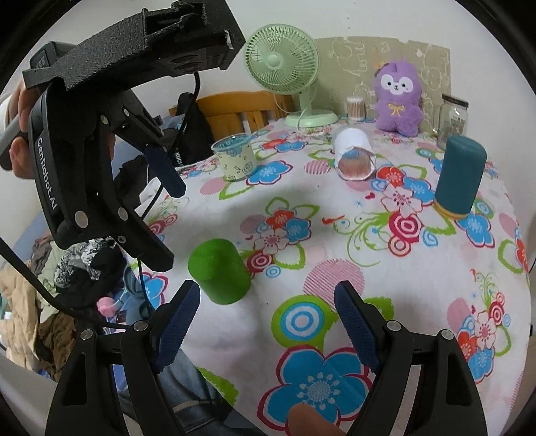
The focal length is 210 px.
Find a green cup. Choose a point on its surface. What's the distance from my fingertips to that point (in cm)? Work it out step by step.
Where the fingertips would meet: at (268, 286), depth ≈ 12.9 cm
Green cup: at (219, 275), depth ≈ 16.8 cm
Ahead = object depth - fingertip depth = 16.8 - 12.9 = 3.9 cm
Right of the fingertips ≈ -4.1 cm
Down from the fingertips ≈ 0.3 cm
Distance = √(ahead² + right² + down²) = √(3.9² + (-4.1)² + 0.3²) = 5.7 cm
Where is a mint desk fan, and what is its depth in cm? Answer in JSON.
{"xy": [283, 60], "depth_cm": 38.6}
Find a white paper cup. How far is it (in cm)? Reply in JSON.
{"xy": [355, 156], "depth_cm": 27.7}
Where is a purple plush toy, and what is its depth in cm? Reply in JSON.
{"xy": [397, 97], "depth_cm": 36.1}
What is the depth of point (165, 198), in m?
0.40
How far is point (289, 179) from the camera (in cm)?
34.2
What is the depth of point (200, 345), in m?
0.17
